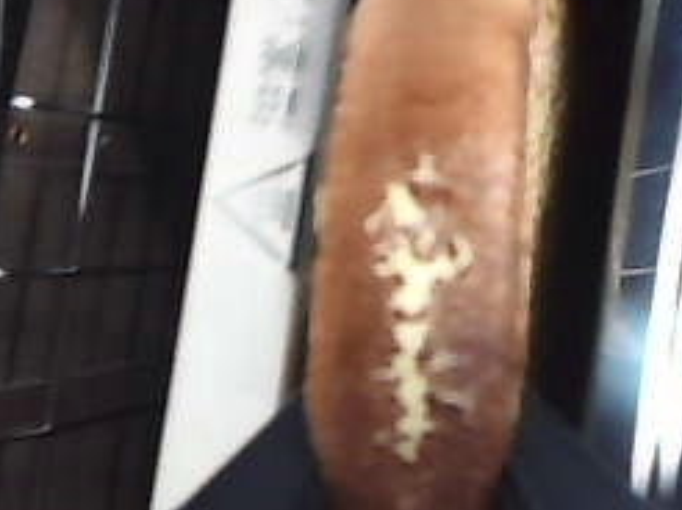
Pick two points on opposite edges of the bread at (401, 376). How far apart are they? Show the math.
Physical span: about 1.7 cm
Edges: (304, 365), (522, 390)
Span in pixels = sqrt((522 - 304)^2 + (390 - 365)^2) = 219 px
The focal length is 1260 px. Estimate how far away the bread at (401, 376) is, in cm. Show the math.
Distance = focal length * physical span / span in pixels = 1260 * 1.7 / 219 = 9.8 cm
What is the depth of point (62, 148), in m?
0.199
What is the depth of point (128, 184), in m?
0.215
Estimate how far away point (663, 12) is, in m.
0.144
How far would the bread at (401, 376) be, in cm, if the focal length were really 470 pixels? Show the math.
Distance = focal length * physical span / span in pixels = 470 * 1.7 / 219 = 3.6 cm
